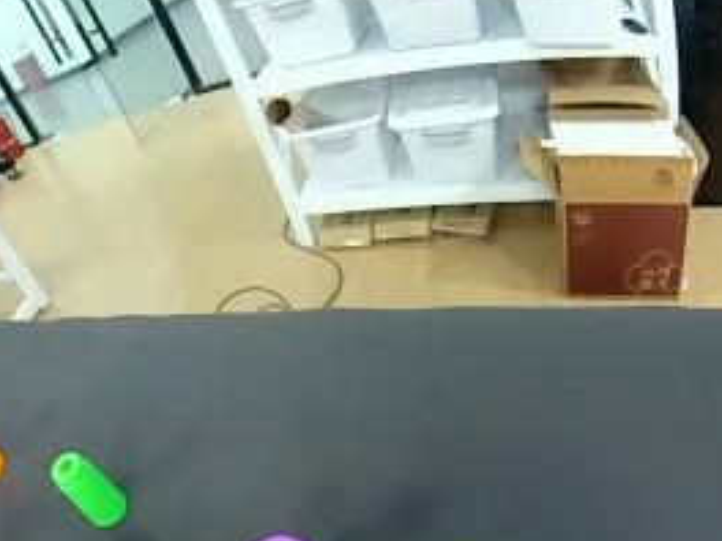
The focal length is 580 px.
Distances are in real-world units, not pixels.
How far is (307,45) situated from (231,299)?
83.1 centimetres

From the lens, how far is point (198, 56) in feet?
12.855

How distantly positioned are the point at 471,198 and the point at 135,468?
56.07 inches

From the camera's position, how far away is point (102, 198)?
2819 millimetres

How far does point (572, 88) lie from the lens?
4.536ft

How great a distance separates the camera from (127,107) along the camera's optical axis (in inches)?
161.61

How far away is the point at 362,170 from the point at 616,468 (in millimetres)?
1524

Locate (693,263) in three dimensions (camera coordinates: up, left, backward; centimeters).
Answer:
(6.5, -96.1, -147.4)

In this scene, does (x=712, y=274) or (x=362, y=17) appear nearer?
(x=712, y=274)

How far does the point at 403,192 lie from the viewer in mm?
1730

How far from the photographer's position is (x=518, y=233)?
5.757 ft

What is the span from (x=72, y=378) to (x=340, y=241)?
55.72 inches

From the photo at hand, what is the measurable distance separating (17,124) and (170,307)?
3618 mm

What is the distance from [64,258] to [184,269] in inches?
31.62

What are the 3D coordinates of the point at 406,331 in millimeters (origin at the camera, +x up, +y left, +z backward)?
(-42, -32, -403)

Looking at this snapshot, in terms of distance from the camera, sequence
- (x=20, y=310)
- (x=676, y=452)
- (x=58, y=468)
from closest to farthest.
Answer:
(x=676, y=452) → (x=58, y=468) → (x=20, y=310)

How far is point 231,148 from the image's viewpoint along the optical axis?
9.136 feet

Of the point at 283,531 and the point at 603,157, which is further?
the point at 603,157

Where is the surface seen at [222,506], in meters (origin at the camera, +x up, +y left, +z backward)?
(-0.143, 0.082, -0.323)

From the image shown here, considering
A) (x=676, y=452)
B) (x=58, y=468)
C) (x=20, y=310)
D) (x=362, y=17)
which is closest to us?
(x=676, y=452)

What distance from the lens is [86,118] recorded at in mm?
4248

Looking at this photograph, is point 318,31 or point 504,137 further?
point 504,137

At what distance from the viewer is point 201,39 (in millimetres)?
3846
